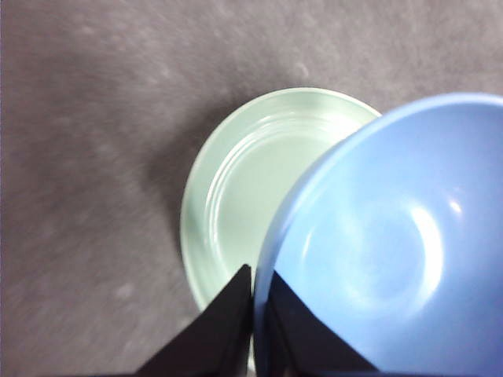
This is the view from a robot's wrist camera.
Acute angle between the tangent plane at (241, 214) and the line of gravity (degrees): 81
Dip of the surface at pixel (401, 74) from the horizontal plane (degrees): 0
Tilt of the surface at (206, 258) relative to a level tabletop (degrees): 38
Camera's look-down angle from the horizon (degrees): 68
